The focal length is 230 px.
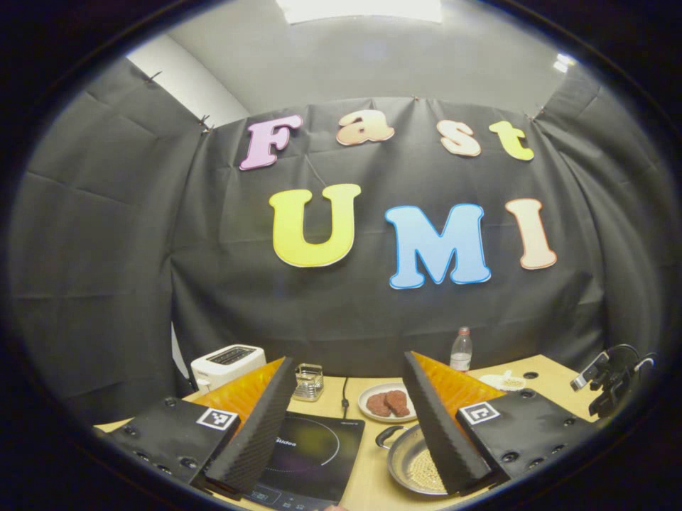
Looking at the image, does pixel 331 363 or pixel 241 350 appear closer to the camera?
pixel 241 350

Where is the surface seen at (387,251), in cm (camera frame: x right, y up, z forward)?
(16.0, 1.5, 76.9)

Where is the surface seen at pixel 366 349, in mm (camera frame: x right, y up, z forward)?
(87, -369, 719)

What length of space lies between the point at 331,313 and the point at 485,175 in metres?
0.880

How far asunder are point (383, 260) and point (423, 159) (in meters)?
0.505

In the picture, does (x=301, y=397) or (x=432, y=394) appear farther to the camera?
(x=301, y=397)

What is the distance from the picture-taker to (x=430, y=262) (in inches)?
28.85

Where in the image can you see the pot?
[408,465]

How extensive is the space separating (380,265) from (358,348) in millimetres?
338

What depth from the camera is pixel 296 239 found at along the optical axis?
81.0 centimetres

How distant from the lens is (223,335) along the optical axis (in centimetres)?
79.3

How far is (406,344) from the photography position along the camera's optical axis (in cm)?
69.7

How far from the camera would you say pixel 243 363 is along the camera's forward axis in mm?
499

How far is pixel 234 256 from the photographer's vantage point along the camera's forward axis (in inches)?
32.53

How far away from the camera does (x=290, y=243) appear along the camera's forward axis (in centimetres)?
81.0

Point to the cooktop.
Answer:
(312,453)

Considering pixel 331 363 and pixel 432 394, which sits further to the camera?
pixel 331 363

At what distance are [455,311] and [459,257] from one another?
0.212 meters

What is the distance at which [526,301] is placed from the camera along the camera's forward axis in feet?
2.007
